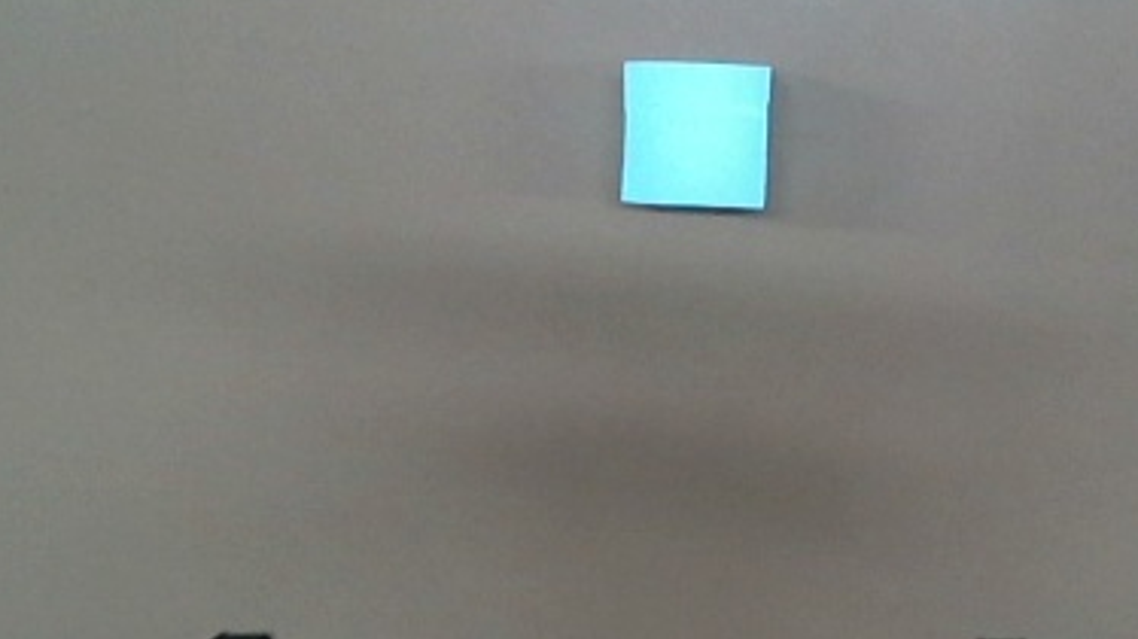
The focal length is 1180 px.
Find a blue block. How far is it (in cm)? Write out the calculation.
Pixel: (698, 114)
Endpoints: (694, 208), (698, 62)
Apparent size = √((698 - 694)² + (208 - 62)²) = 146 px
Real size ≈ 6.5 cm
Depth = focal length × real size / apparent size = 1180 × 6.5 / 146 = 52.5 cm
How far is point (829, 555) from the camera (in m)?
0.594
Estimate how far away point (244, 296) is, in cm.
58.2
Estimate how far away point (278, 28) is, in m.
0.558
